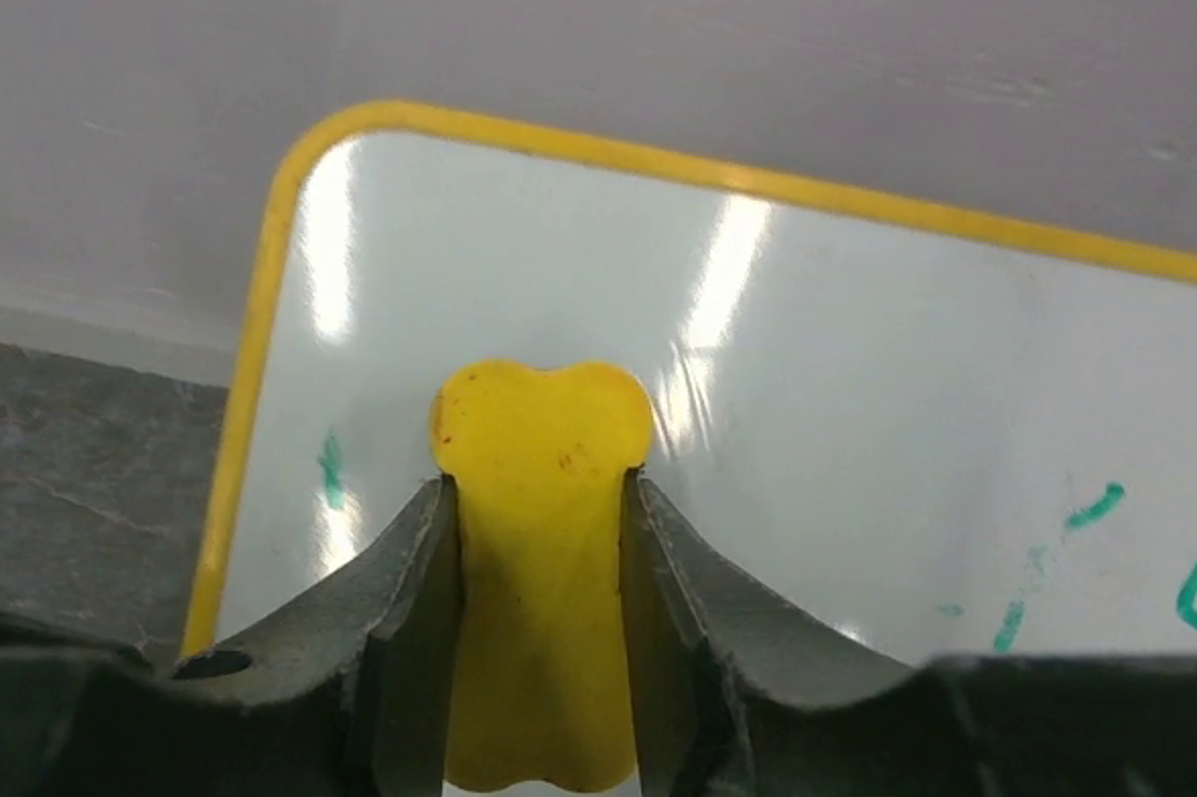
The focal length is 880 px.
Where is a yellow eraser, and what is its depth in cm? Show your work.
Position in the image: (540, 435)
Endpoints: (541, 372), (541, 779)
Span in pixels = 779 - 372 = 407 px
Real span ≈ 6.7 cm
Depth = focal length * real span / span in pixels = 880 * 6.7 / 407 = 14.5 cm
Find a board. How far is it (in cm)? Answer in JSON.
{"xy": [1037, 437], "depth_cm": 18.3}
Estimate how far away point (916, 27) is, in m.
0.25
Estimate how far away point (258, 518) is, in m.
0.18
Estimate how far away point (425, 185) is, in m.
0.18
